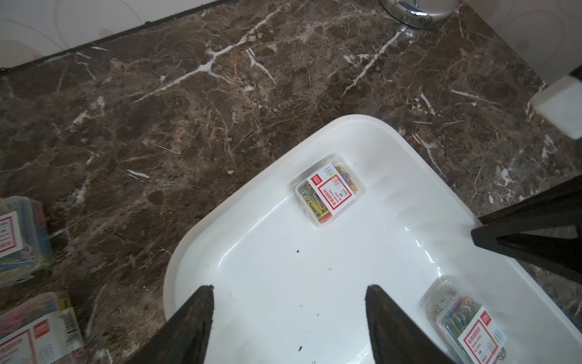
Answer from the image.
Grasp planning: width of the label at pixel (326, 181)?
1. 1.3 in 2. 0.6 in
1. 1.3 in

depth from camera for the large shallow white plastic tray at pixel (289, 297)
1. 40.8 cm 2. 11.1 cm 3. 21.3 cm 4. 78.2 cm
3. 21.3 cm

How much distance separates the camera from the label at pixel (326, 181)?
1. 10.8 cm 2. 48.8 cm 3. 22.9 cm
3. 22.9 cm

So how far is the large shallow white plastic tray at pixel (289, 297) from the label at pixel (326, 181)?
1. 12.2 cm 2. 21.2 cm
1. 12.2 cm

